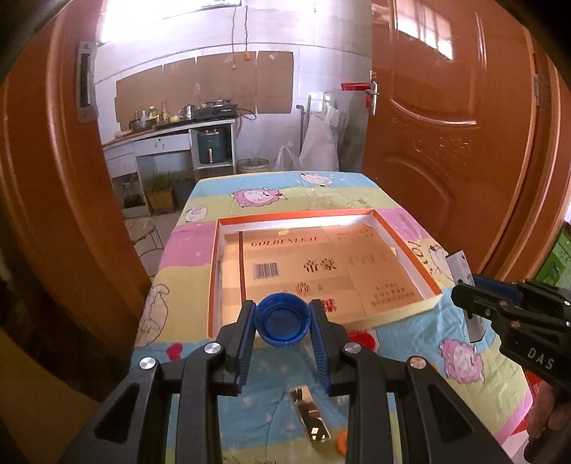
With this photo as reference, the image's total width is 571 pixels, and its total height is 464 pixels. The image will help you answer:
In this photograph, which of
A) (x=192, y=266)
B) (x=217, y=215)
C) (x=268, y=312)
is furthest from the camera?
(x=217, y=215)

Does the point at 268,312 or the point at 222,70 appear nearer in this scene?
the point at 268,312

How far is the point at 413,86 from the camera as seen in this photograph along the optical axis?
55.8 cm

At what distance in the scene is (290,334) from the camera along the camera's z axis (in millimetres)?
113

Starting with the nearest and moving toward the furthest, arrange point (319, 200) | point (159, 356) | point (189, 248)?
point (159, 356) → point (189, 248) → point (319, 200)

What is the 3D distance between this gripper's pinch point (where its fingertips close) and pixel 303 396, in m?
0.108

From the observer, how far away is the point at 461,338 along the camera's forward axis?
0.692 ft

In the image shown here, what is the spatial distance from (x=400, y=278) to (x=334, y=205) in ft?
0.794

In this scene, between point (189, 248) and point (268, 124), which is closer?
point (189, 248)

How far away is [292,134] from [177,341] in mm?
2079

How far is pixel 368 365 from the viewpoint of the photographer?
0.067 meters

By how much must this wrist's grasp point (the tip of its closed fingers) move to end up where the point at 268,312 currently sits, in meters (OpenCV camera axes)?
(-0.008, -0.001, -0.015)

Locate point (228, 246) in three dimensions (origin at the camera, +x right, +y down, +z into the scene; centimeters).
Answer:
(-9.2, -0.6, 35.5)

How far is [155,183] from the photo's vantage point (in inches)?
66.61

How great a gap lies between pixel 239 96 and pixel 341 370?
7.166ft

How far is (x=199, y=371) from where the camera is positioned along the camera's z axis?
0.209 ft

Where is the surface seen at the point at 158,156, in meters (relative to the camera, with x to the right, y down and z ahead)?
(-1.139, -0.854, 1.634)

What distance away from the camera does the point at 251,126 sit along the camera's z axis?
5.871 feet

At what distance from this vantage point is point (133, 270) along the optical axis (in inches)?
9.67

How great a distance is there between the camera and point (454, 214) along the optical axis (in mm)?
548

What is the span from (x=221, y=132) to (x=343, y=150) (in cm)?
97.0

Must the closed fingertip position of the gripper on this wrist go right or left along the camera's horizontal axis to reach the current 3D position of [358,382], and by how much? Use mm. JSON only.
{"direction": "right", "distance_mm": 25}

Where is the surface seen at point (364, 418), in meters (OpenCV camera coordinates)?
(0.022, 0.047, 0.045)

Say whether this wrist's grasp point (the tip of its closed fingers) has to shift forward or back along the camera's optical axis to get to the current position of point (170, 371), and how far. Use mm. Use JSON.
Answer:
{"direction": "back", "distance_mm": 64}

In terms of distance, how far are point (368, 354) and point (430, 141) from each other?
0.827 metres

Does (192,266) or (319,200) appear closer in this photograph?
(192,266)

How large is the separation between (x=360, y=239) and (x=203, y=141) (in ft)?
5.296
